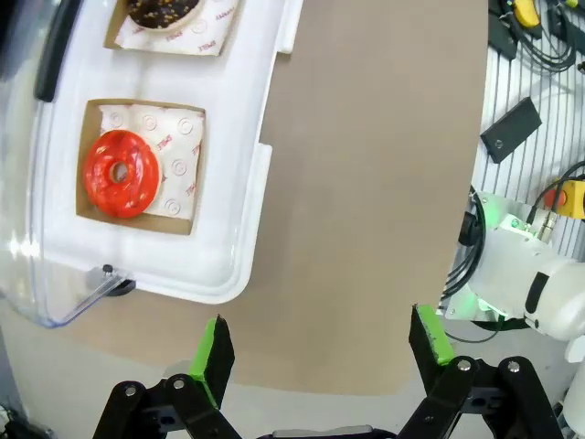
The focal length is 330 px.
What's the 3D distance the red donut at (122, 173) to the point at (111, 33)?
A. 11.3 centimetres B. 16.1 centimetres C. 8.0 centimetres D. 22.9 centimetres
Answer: B.
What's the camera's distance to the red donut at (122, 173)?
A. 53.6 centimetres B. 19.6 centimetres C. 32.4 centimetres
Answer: C.
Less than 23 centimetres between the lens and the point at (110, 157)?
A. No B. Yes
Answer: A.
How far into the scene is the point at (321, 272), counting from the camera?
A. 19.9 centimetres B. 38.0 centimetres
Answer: B.
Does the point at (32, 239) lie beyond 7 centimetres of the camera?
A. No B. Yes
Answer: B.
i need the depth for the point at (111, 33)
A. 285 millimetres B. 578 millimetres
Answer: A.
